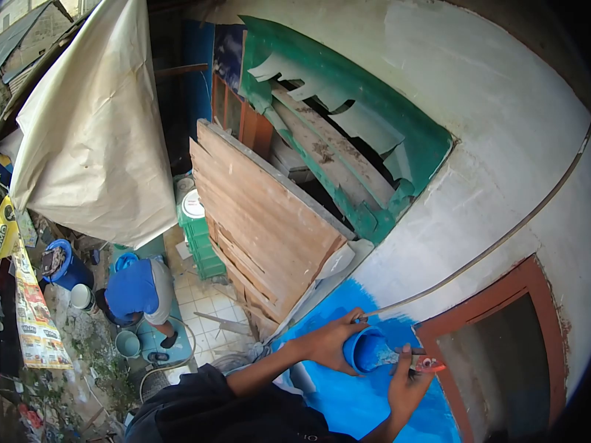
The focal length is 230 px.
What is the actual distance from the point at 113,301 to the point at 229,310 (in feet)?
4.21

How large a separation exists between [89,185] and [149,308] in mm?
998

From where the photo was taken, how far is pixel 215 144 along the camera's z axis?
0.83 m

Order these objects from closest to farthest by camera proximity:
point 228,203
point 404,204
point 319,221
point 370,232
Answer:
1. point 404,204
2. point 370,232
3. point 319,221
4. point 228,203

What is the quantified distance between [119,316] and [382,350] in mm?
2071

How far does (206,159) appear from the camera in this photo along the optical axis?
0.90 meters

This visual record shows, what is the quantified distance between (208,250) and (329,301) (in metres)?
1.54

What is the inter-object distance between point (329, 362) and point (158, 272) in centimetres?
155.5

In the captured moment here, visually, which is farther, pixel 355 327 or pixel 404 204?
pixel 404 204

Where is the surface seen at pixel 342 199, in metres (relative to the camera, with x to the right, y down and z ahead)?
(0.140, -0.066, 0.663)

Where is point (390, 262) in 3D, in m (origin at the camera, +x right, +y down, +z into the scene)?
(0.245, 0.103, 0.541)

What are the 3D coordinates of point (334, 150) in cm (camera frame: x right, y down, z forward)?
(11.8, -20.7, 63.5)

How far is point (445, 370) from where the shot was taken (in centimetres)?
42.8

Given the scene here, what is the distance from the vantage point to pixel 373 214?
55.7 centimetres

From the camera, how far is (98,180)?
3.199 feet

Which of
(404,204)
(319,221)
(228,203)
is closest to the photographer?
(404,204)

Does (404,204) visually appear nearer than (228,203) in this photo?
Yes

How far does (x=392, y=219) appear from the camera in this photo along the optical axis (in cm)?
51.1

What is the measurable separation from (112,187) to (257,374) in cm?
140.7

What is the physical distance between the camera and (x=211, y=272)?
7.889 ft

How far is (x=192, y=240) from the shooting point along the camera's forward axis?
6.139 ft

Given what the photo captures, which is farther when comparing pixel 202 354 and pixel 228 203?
pixel 202 354

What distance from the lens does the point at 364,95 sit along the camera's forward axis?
0.46m
